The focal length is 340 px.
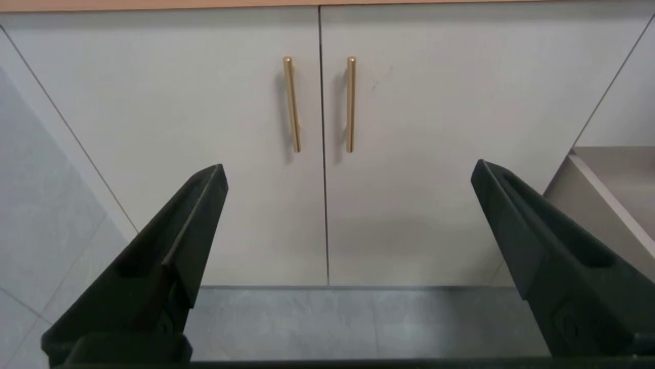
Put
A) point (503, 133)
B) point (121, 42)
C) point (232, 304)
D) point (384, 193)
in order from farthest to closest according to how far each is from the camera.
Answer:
point (232, 304)
point (384, 193)
point (503, 133)
point (121, 42)

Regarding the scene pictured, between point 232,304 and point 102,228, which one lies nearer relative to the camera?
point 102,228

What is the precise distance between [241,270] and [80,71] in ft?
1.541

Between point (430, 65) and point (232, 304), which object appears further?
point (232, 304)

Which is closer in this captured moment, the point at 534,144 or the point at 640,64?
the point at 640,64

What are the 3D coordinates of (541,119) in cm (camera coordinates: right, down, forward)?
(30.8, -10.0, 47.1)

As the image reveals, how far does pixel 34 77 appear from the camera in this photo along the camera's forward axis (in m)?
0.420

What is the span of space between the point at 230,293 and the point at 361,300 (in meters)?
0.345

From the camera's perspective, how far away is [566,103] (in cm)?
45.2

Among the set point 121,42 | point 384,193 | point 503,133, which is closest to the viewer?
point 121,42

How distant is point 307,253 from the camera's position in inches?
27.00

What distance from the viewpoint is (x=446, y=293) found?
86.9cm

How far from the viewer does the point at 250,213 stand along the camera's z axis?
598 mm

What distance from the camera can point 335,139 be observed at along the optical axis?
48.8cm

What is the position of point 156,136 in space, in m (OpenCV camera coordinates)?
(-0.250, -0.076, 0.483)

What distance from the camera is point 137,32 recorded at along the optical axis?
1.245 feet

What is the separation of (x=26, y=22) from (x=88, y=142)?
168 mm

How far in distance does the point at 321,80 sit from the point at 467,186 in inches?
12.20

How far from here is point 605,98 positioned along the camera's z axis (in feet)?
1.476

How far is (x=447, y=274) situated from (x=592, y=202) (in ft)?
1.054

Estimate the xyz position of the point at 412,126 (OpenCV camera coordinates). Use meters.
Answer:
(0.123, -0.089, 0.474)

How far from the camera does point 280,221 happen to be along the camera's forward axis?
0.614m

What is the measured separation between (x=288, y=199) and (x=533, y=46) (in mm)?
410
